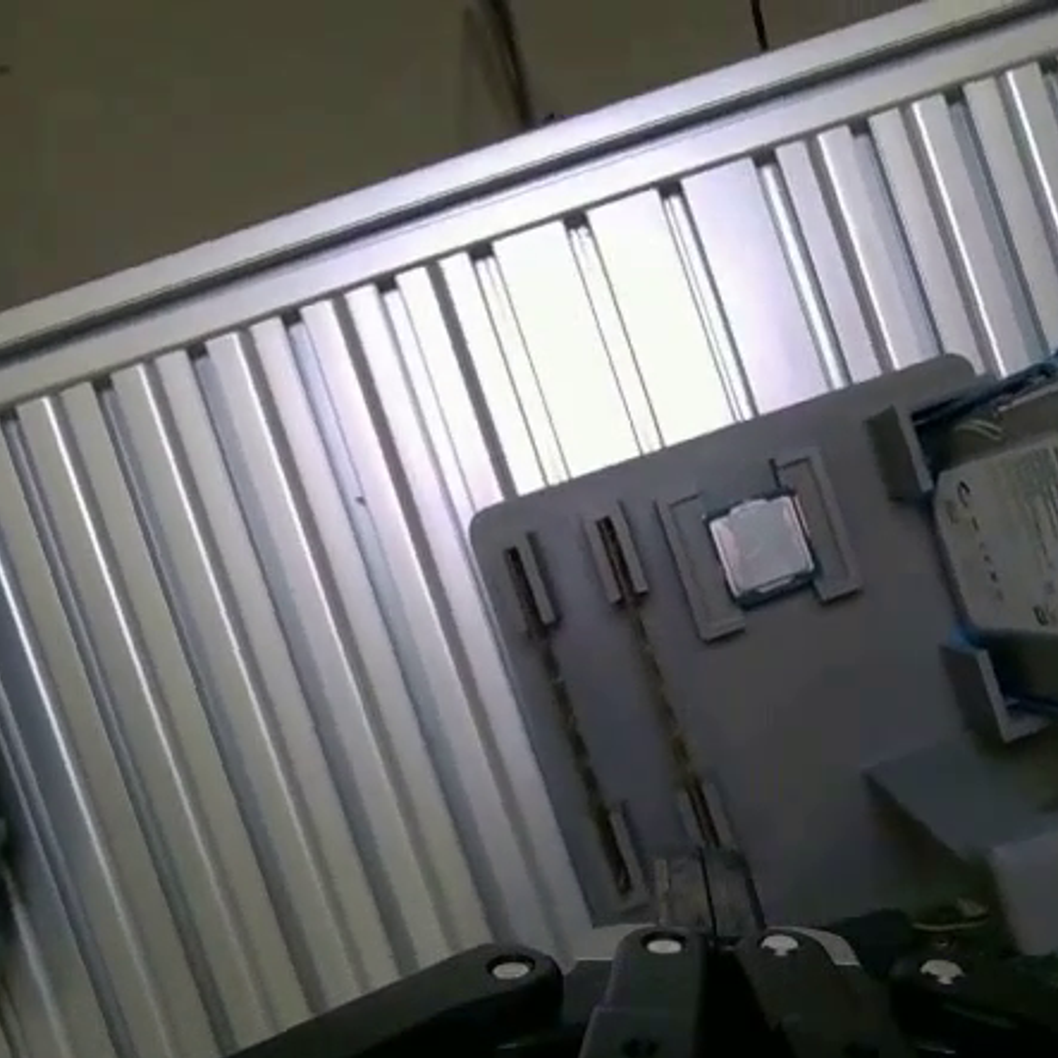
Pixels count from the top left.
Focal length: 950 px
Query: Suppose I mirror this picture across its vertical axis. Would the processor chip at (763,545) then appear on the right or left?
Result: Left
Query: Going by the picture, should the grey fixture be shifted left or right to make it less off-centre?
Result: Left
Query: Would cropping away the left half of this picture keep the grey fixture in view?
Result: Yes
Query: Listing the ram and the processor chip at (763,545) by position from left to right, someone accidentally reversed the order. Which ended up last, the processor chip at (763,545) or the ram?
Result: The ram
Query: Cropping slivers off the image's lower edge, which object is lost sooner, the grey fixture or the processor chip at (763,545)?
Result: The grey fixture
